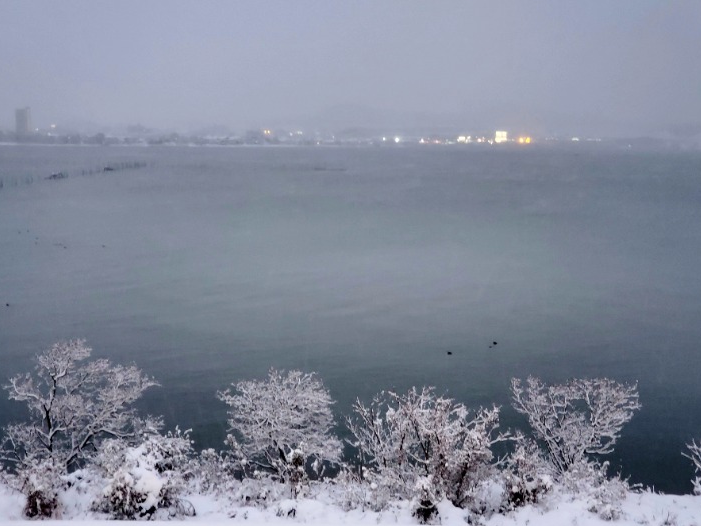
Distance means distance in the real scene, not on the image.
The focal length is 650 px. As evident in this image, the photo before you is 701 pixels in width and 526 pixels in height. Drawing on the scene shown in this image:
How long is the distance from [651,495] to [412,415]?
4407 millimetres

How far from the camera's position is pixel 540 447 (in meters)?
18.3

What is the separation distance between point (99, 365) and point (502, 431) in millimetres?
11312

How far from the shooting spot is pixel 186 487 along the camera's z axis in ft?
36.6

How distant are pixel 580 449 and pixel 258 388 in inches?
317

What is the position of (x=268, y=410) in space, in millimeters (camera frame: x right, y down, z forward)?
(-1942, 3502, 15303)

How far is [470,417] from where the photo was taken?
1956 centimetres

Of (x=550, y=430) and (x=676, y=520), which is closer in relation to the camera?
(x=676, y=520)

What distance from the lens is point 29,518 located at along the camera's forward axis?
975 centimetres

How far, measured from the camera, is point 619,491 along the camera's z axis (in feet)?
34.6

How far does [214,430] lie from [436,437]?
9.78 metres

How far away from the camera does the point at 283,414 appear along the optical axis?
49.8 ft

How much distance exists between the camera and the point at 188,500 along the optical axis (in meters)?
10.3

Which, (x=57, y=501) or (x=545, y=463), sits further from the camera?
(x=545, y=463)

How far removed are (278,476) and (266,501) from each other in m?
2.42

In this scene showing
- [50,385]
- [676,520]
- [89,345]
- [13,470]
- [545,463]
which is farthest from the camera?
[89,345]

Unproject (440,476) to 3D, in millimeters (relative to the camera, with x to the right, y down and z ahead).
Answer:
(1553, 3685, 11072)

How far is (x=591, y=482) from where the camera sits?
442 inches

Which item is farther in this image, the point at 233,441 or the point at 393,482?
the point at 233,441

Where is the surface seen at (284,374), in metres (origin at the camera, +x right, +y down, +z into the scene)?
(-2.38, 4.04, 23.35)

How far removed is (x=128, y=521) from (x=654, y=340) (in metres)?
25.3

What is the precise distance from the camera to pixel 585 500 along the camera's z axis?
33.7 feet

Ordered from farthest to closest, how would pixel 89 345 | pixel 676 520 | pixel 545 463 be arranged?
pixel 89 345, pixel 545 463, pixel 676 520
